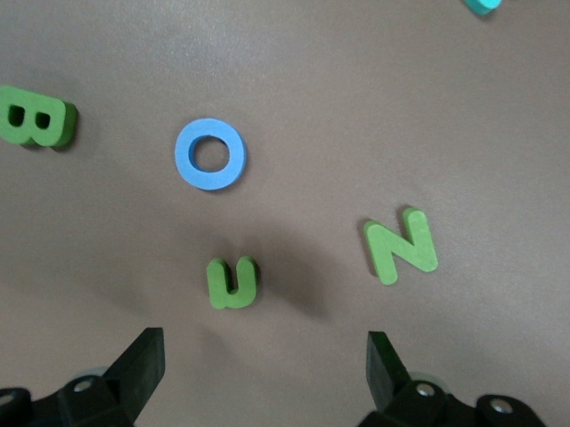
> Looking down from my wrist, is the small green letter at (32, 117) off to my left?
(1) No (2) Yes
2
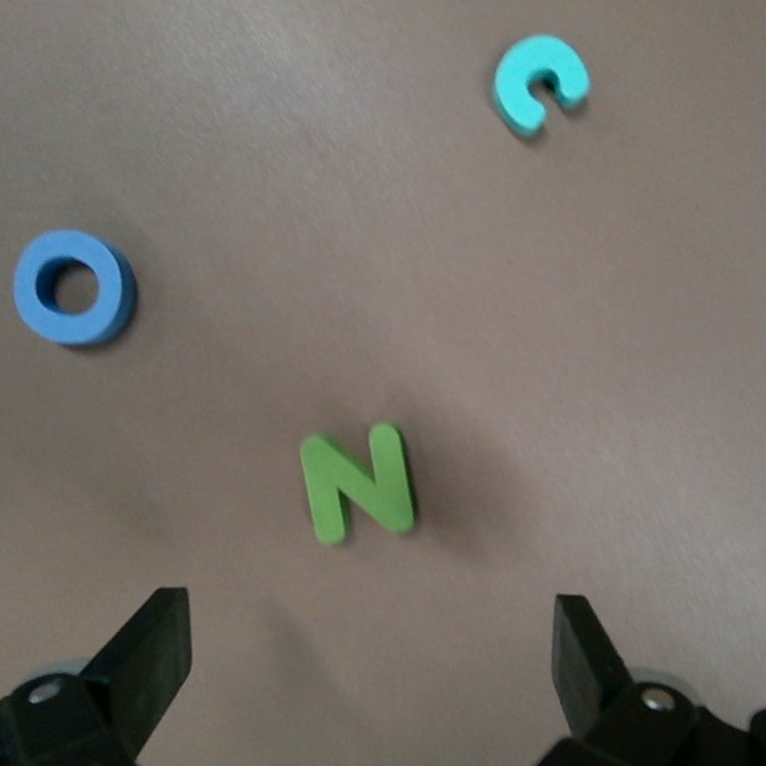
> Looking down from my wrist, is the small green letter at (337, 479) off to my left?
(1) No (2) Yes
2
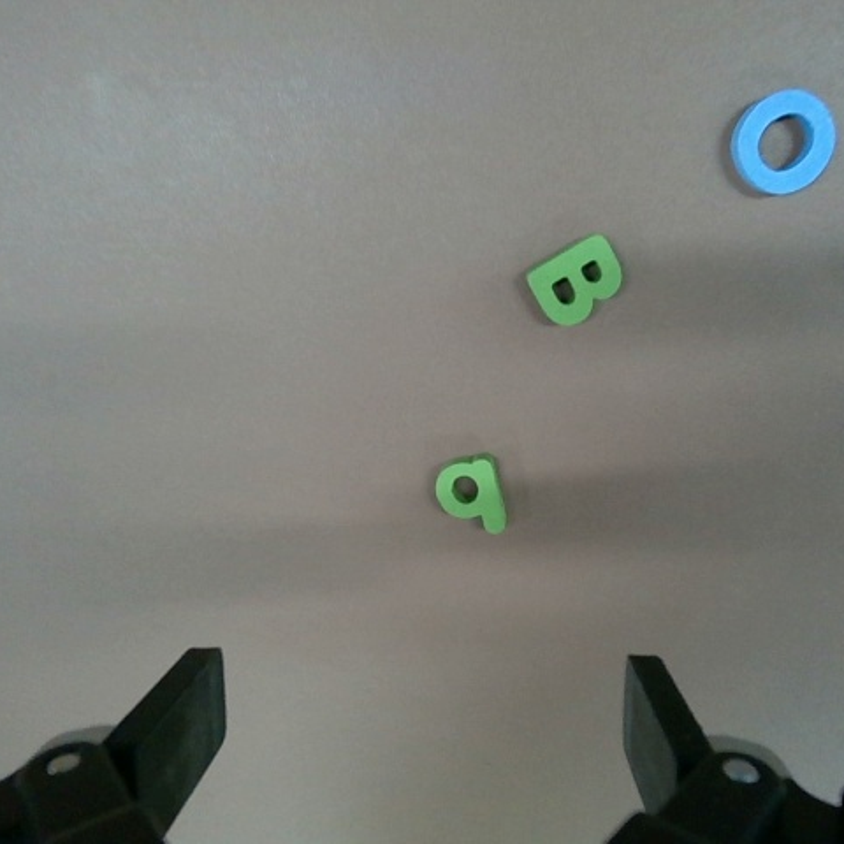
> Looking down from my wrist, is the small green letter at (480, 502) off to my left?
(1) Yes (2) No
2
